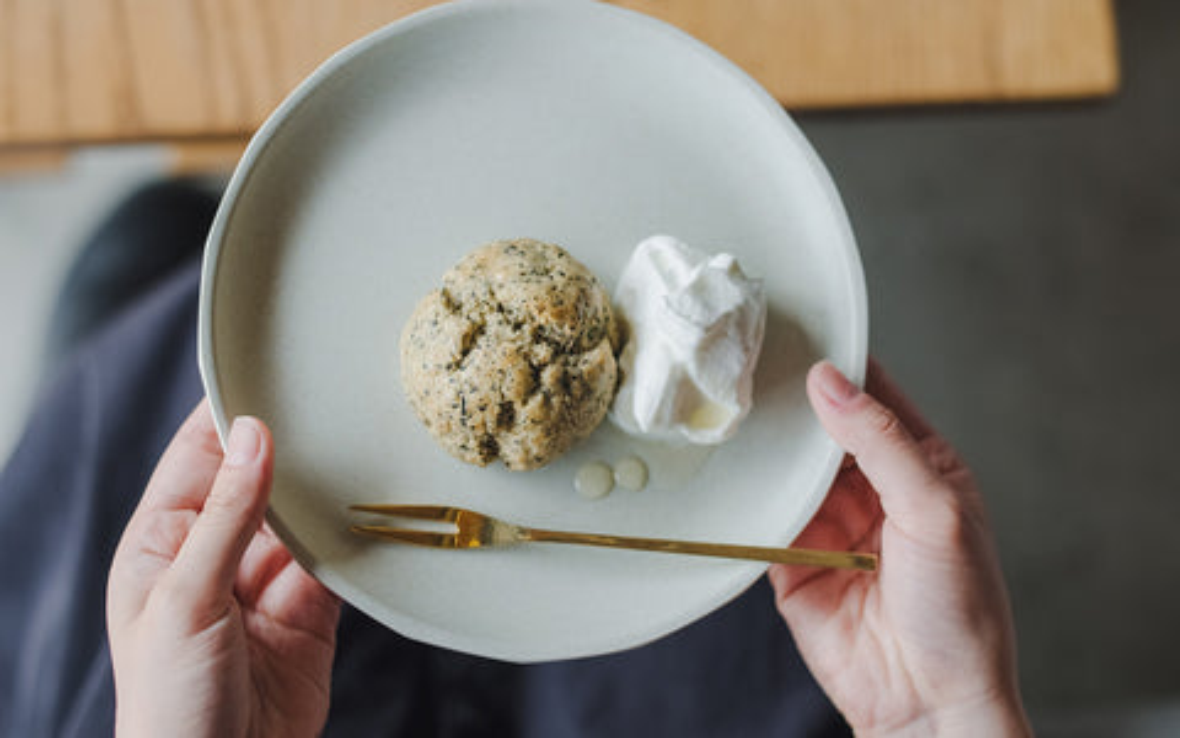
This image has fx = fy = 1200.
The distance from the camera to the whipped cream dollop at x=687, y=343 is 340 millimeters.
The actual distance between the scone at x=512, y=355 and the whipped cream dollop at x=687, y=343 is close to 50 millimeters.
The scene depth at the gold fork at x=517, y=535 is 354 millimeters.
